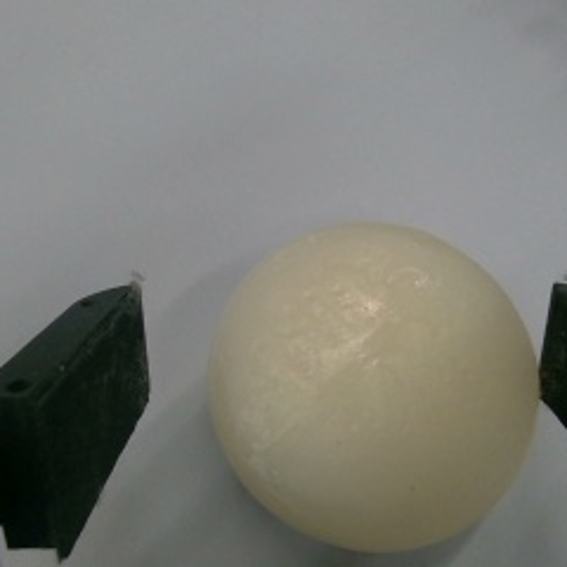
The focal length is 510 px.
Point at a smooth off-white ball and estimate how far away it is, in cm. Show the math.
Pixel: (376, 365)
Endpoints: (225, 313), (521, 460)
Size in the image = √((521 − 225)² + (460 − 313)²) = 330 px
Physical size ≈ 6.4 cm
Depth = focal length × physical size ÷ size in the image = 510 × 6.4 ÷ 330 = 9.9 cm
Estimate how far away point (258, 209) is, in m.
0.15
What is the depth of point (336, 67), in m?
0.18
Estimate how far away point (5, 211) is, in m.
0.15
